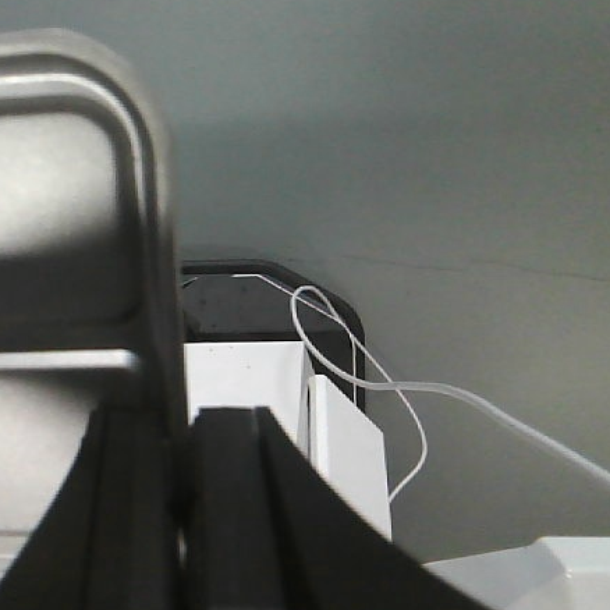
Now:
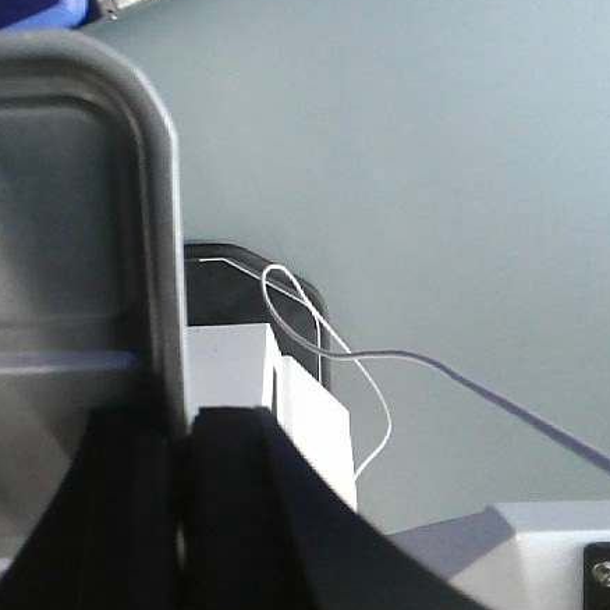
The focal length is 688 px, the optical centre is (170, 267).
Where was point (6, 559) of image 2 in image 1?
hidden
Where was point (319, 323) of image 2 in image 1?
[356, 347]
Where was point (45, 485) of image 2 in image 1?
hidden
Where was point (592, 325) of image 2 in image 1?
out of view
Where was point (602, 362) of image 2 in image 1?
out of view
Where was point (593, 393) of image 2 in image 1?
out of view
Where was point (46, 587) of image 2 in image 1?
on the gripper
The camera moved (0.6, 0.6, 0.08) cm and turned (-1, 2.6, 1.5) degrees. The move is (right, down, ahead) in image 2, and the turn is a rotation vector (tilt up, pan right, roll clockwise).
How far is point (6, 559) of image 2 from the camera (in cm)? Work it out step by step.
In image 1: hidden, so can't triangulate
Estimated depth ~ 14.3 cm
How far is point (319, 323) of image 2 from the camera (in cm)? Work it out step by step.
In image 1: (356, 347)
Lens distortion: small
Without the rotation = (356, 347) rotated by (1, -2.6, -1.5) degrees = (324, 330)
Disparity in y = 330 - 323 = 7 px, too small to triangulate
Estimated depth ~ 115.0 cm
